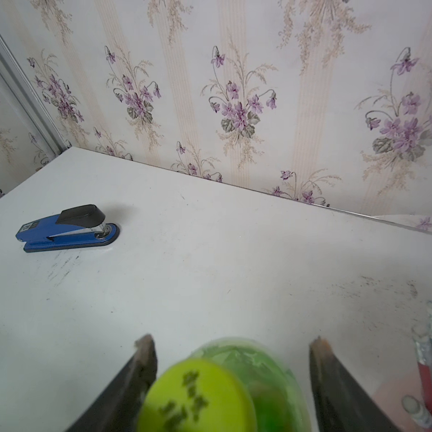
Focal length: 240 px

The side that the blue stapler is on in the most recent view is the left.
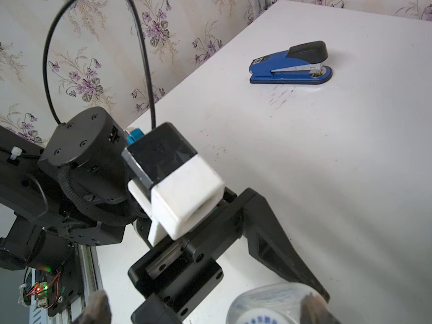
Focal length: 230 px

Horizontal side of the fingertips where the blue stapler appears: right
